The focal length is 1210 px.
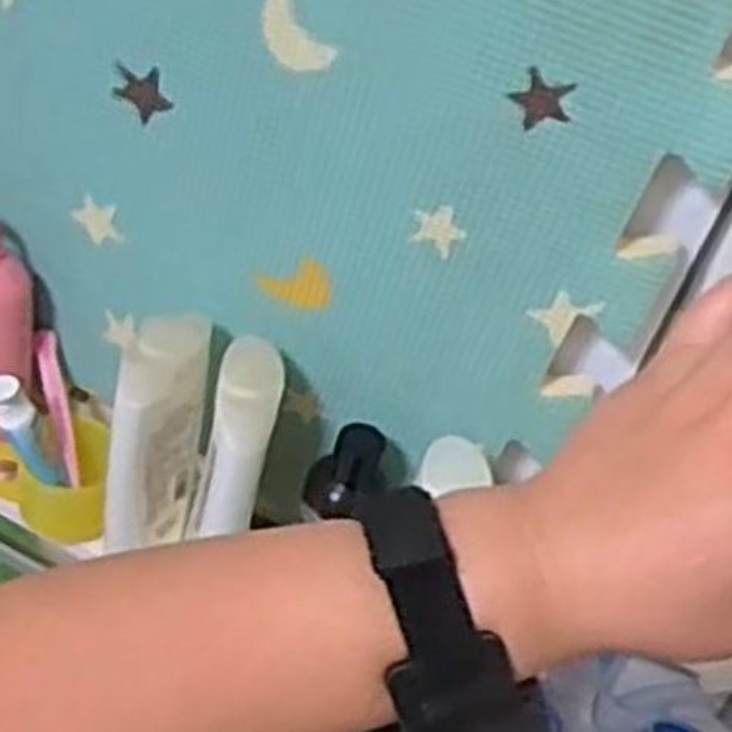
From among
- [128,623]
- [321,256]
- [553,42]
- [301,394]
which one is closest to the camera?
[128,623]

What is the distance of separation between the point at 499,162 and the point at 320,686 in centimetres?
34.9

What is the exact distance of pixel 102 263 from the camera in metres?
0.782

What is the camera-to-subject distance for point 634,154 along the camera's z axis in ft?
1.933

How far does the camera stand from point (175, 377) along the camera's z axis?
0.726m

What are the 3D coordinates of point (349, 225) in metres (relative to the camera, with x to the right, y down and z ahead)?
(-0.011, -0.077, 0.675)

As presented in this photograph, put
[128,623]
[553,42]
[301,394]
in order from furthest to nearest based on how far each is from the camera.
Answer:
[301,394]
[553,42]
[128,623]

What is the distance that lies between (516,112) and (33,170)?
0.317 meters

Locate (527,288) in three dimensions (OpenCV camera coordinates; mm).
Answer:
(83, -40, 659)

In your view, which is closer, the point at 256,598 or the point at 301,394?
the point at 256,598

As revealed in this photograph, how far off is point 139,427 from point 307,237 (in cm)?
15.3

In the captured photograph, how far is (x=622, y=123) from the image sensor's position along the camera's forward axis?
580mm

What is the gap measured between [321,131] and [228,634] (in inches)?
14.57

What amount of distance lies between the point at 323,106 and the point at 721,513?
0.365 metres

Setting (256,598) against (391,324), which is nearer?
(256,598)

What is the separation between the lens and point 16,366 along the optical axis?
810 mm

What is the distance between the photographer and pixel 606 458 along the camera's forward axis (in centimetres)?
35.6

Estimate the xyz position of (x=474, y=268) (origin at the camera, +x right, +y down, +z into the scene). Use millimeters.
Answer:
(55, -51, 662)

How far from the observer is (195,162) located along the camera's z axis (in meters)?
0.697

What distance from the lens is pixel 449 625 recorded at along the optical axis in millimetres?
341

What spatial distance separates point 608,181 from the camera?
0.604 metres

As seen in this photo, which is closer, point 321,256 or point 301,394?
point 321,256
